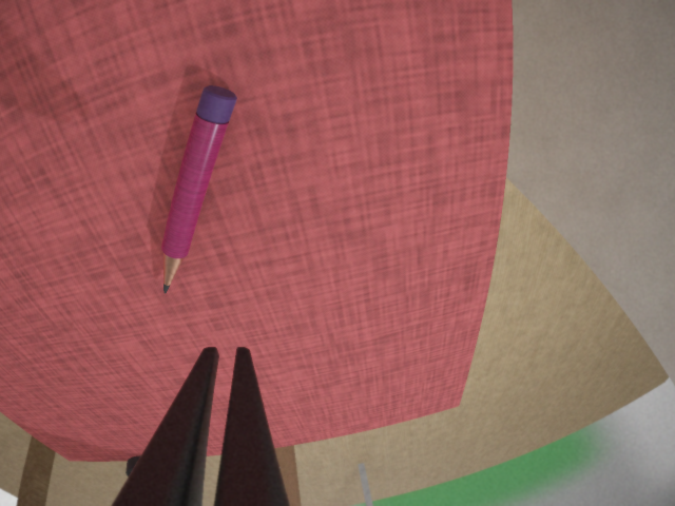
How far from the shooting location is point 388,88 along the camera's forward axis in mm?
180

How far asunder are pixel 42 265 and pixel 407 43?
0.26 m

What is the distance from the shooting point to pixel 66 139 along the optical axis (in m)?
0.16

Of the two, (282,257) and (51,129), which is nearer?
(51,129)

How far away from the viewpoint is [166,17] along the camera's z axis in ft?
0.45

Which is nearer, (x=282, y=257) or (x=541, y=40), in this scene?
(x=282, y=257)

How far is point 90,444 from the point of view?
1.211 ft

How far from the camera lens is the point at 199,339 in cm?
27.1

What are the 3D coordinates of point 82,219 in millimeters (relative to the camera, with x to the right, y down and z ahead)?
(-147, -20, 190)

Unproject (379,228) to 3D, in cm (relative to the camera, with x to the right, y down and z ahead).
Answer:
(2.5, -1.5, 23.5)

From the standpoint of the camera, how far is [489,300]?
1.68m

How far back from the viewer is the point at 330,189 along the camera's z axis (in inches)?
8.32

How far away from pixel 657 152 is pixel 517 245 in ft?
3.82

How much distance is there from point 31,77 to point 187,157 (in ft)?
0.31

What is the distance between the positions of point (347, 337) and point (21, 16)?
300 mm

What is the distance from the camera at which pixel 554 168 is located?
0.61 meters

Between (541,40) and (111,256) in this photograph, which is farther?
(541,40)
